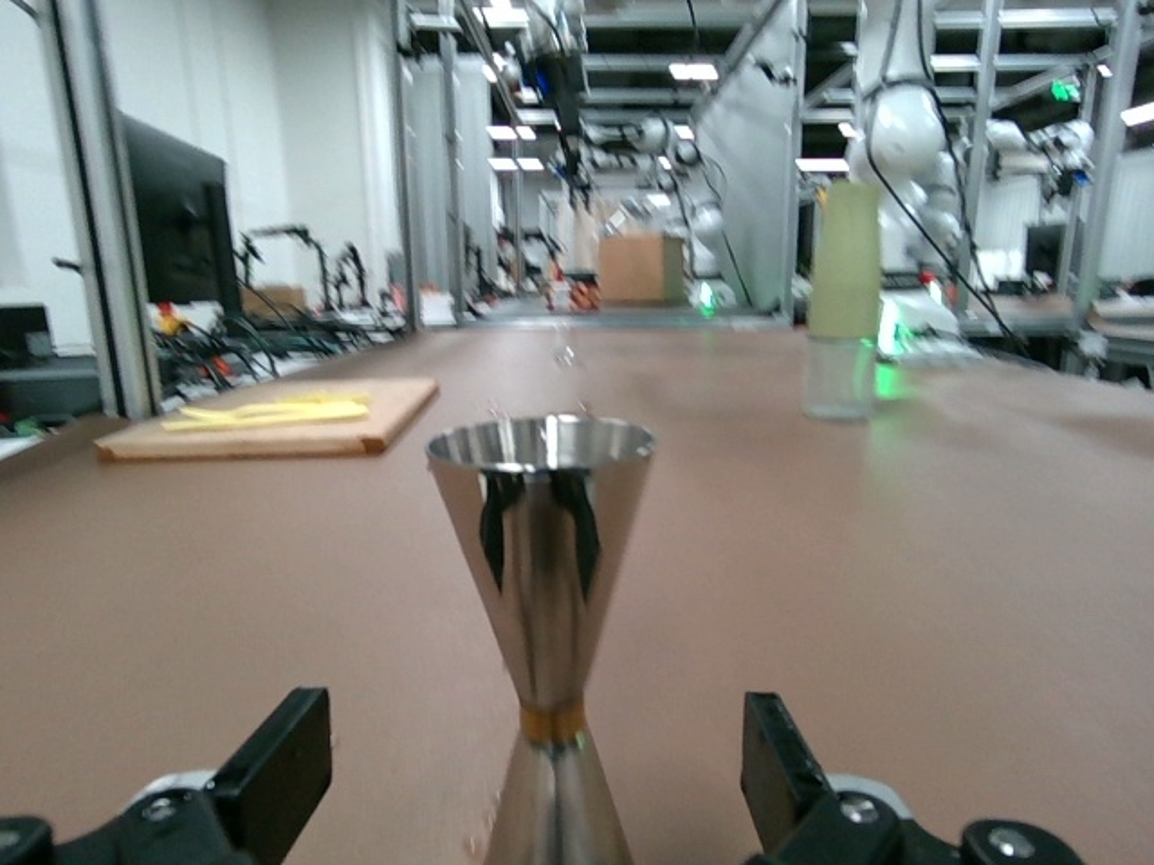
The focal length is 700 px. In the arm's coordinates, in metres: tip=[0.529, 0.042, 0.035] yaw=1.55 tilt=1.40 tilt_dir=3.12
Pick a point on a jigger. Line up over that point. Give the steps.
Jigger: at (541, 523)
Where the gripper would land: (541, 731)
Error right in the picture ≈ 0.003 m
Error up in the picture ≈ -0.017 m (measured parallel to the ground, though from here the point appears above the landing spot)
Picture right, in the arm's axes = (cos(yaw), sin(yaw)) = (cos(1.55), sin(1.55)) = (0.021, 1.000)
Picture up, in the arm's axes = (-sin(yaw), cos(yaw)) = (-1.000, 0.021)
Move = error right × picture right + error up × picture up = 0.003 × (0.021, 1.000) + (-0.017) × (-1.000, 0.021) = (0.017, 0.003) m
New position = tip + move = (0.529, 0.042) + (0.017, 0.003) = (0.546, 0.045) m
Distance to move = √(0.017² + 0.003²) = 0.017 m
Lined up already (within 0.02 m)? 0.017 < 0.02, so yes
